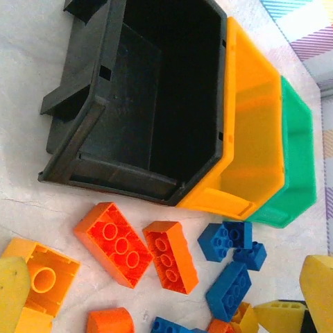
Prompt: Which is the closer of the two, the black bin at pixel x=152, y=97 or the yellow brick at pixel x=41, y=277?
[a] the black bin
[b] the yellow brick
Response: b

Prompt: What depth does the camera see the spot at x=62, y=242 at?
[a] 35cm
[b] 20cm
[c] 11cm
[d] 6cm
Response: b

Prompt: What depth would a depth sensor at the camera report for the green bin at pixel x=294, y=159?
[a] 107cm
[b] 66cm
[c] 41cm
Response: c

